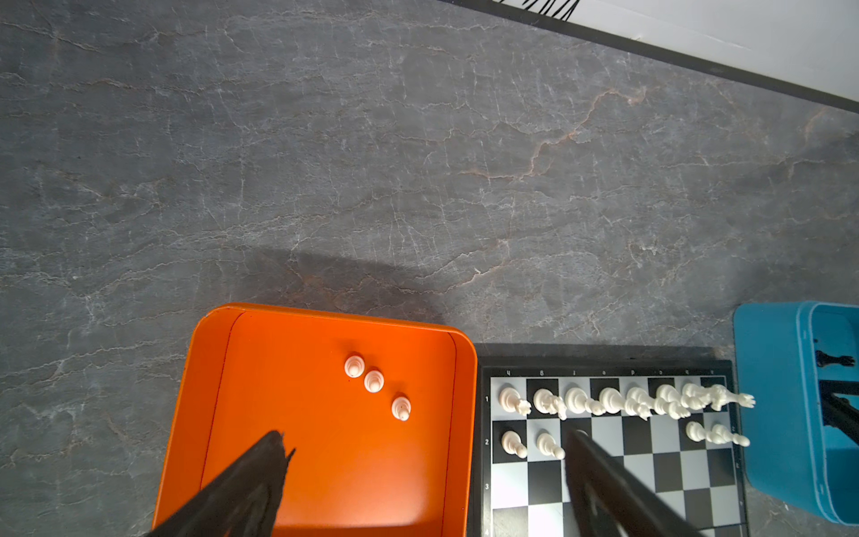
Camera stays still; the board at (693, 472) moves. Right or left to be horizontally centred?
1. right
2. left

2

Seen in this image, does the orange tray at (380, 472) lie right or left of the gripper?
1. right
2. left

2

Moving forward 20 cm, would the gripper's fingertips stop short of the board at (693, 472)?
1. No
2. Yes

1

